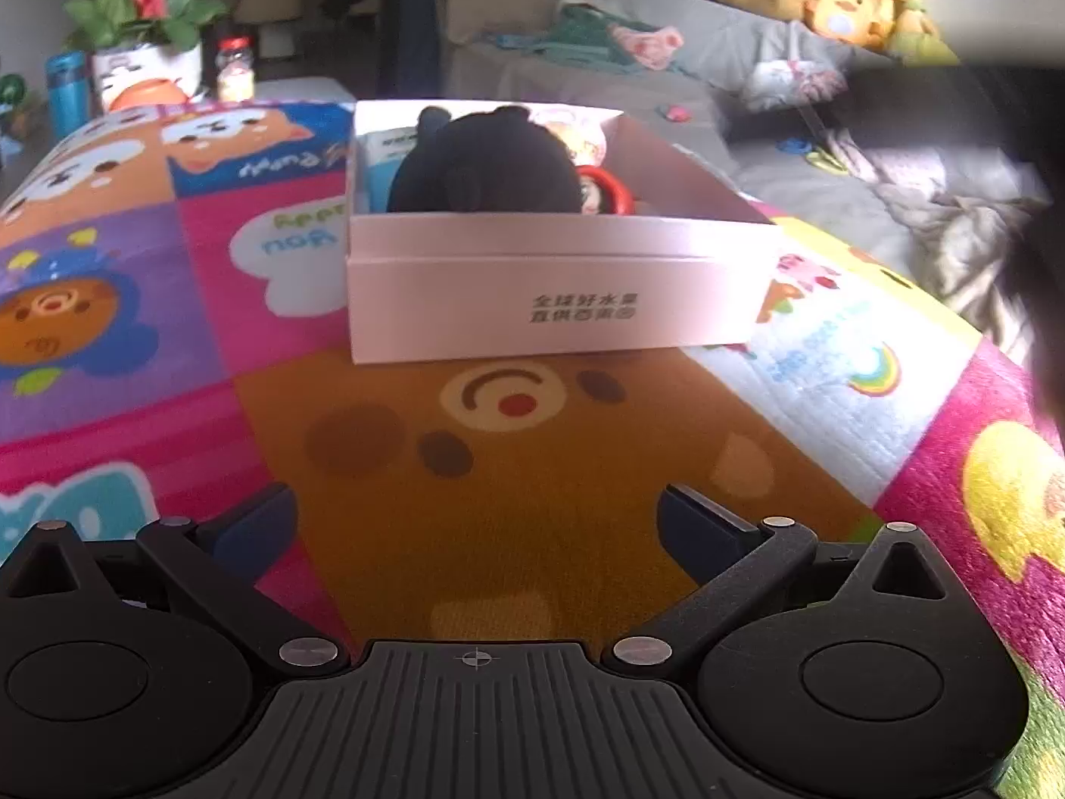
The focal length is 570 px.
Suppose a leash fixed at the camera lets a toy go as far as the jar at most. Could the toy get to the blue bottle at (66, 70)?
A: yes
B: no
A
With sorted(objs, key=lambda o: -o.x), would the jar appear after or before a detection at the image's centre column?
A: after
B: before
A
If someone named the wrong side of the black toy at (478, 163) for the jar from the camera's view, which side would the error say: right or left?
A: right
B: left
A
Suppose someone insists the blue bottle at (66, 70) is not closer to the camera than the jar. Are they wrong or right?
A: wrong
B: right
A
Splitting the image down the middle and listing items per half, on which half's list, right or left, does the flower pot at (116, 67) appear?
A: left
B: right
A
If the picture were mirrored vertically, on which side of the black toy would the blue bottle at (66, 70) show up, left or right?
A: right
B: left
B
